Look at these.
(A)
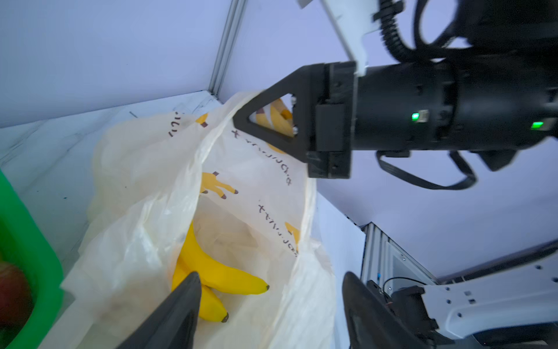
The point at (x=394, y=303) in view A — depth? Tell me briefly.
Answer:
About 37.6 centimetres from the camera.
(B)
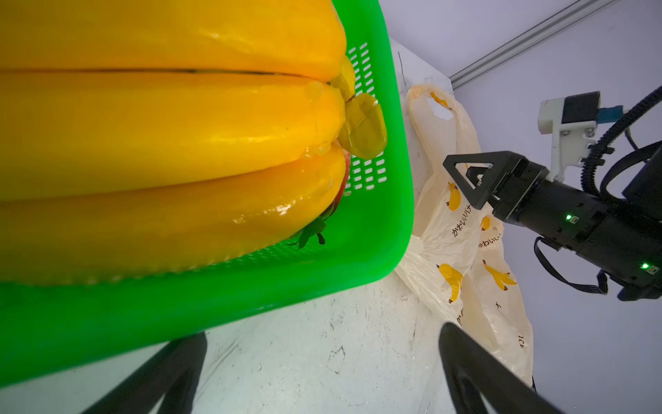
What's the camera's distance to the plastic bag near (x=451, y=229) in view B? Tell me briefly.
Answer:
It's roughly 31.8 centimetres from the lens.
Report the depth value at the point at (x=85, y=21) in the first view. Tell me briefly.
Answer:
Roughly 34.8 centimetres.
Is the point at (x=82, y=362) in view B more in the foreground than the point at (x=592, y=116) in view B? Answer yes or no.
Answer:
yes
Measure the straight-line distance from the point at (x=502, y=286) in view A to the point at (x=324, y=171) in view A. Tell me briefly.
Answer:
They're about 34.9 centimetres apart.
